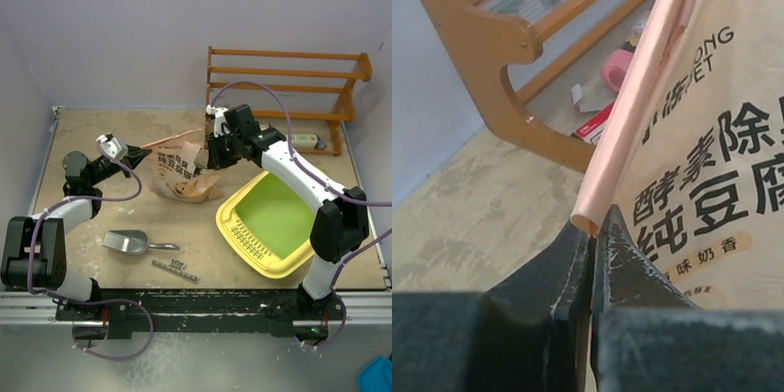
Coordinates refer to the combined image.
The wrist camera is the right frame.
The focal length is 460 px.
Okay so which is closer to the fingers, the tan printed bag near x=759, y=149 or the wooden rack near x=500, y=31? Tell me briefly.
Answer: Closer one's the tan printed bag.
